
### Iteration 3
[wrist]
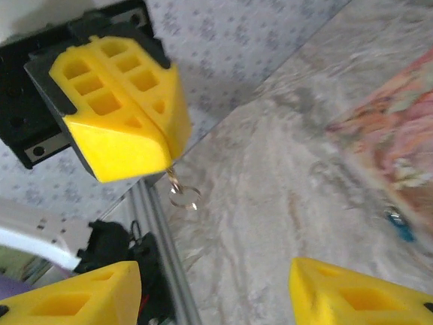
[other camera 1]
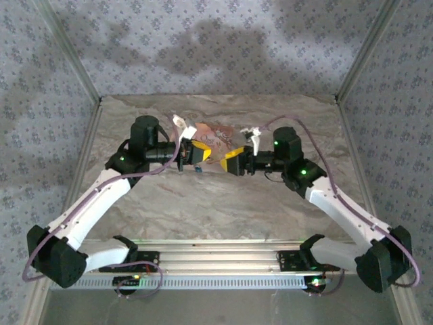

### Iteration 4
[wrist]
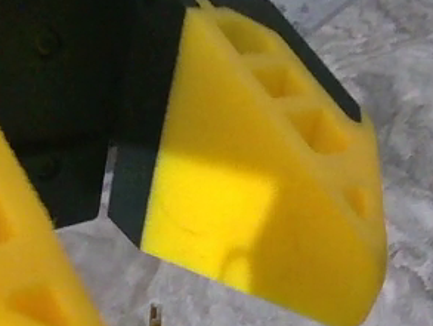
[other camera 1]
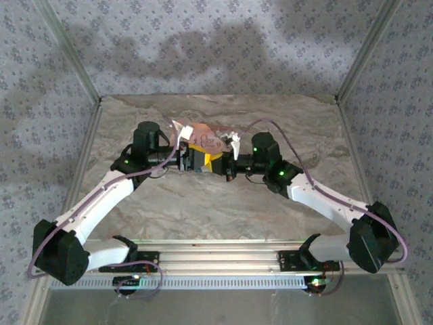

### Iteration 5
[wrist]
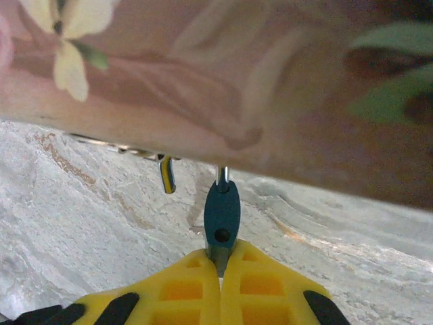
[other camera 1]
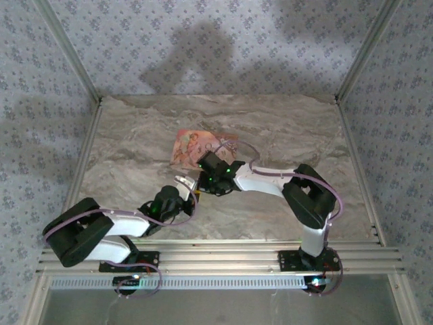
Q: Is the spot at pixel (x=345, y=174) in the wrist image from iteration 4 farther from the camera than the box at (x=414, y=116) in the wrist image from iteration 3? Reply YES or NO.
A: NO
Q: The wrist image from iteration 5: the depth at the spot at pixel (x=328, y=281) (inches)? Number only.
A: 4.6
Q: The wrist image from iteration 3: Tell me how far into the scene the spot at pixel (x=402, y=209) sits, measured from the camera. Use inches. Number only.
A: 10.4
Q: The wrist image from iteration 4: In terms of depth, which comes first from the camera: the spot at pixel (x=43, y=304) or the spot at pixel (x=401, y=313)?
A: spot at pixel (x=43, y=304)
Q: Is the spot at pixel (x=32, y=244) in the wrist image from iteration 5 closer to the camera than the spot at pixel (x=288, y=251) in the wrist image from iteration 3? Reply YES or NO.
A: YES
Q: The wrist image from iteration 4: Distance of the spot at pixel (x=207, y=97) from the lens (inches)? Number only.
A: 4.4
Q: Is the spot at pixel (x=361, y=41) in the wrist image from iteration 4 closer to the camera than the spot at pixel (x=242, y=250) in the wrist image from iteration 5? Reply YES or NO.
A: NO
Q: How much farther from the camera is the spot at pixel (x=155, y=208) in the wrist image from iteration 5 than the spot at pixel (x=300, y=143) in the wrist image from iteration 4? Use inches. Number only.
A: 2.2
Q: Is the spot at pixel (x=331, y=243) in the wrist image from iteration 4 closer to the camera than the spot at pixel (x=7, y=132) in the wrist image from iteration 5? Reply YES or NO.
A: YES
